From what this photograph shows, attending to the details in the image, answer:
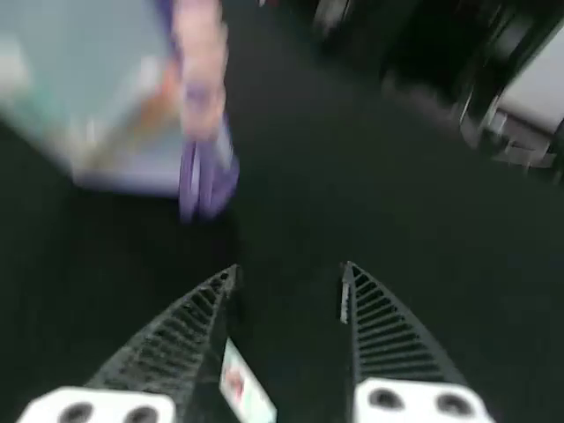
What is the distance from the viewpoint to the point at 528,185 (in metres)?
0.374

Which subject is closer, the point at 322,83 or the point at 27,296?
the point at 27,296

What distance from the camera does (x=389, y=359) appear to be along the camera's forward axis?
0.288ft

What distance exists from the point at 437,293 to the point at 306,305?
0.100 metres

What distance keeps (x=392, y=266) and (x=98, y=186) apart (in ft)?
0.736

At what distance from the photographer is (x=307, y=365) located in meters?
0.249

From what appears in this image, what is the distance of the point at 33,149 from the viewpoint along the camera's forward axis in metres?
0.298

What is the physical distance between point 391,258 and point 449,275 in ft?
0.152

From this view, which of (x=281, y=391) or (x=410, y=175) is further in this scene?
(x=410, y=175)

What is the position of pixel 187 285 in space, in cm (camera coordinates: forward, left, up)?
(26.1, 6.7, -4.9)

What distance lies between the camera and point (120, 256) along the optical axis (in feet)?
0.867

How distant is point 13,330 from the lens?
228mm

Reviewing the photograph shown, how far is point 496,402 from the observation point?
0.848ft

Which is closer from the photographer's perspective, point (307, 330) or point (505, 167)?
point (307, 330)

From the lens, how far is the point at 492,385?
264mm

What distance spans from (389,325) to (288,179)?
0.235 meters

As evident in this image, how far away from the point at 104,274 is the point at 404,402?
0.752 ft

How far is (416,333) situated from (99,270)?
0.730 feet

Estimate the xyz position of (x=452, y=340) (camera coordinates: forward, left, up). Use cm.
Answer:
(27.5, -11.2, -8.9)

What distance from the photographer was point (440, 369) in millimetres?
83

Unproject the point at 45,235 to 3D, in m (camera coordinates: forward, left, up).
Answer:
(0.262, 0.161, -0.016)
